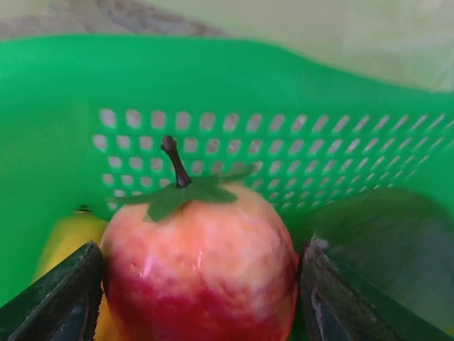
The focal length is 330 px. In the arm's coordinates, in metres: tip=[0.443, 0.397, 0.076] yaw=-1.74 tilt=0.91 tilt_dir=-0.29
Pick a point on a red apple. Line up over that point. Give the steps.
Red apple: at (198, 244)
Spot straight below the gripper: (200, 259)
Error right in the picture: about -0.002 m
Error up in the picture: about 0.003 m
Picture right, in the arm's axes = (cos(yaw), sin(yaw)) = (cos(-1.74), sin(-1.74)) = (-0.168, -0.986)
Picture up, in the arm's axes = (-sin(yaw), cos(yaw)) = (0.986, -0.168)
Move = error right * picture right + error up * picture up = -0.002 * (-0.168, -0.986) + 0.003 * (0.986, -0.168) = (0.003, 0.001) m
New position = tip + move = (0.443, 0.397) + (0.003, 0.001) = (0.446, 0.398) m
Length of the move = sqrt(0.003^2 + 0.001^2) = 0.003 m
Lined up before the move (within 0.02 m)? 0.003 < 0.02, so yes
